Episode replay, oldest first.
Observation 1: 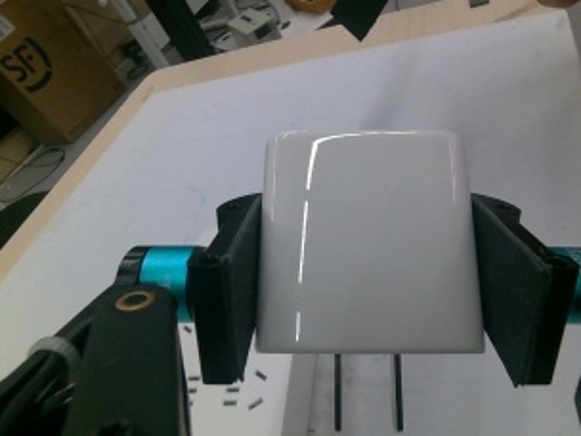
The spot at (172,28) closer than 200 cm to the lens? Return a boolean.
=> true
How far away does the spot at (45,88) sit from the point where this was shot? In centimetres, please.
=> 233.3 cm
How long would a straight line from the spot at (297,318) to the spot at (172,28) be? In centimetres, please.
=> 148.0 cm
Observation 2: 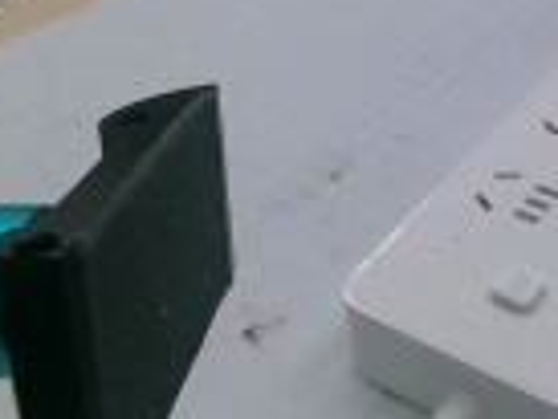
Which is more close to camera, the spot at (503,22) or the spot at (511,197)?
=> the spot at (511,197)
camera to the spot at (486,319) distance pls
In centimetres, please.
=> 22.6 cm
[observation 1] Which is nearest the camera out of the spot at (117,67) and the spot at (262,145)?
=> the spot at (262,145)
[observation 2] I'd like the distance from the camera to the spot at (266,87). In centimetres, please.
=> 38.4 cm
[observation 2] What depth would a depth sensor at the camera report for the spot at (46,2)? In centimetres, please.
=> 48.9 cm
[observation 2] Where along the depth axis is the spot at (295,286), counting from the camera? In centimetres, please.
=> 29.1 cm
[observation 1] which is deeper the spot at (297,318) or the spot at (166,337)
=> the spot at (297,318)
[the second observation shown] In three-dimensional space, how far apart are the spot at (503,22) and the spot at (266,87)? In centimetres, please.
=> 11.2 cm
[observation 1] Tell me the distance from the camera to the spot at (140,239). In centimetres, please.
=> 37.9 cm
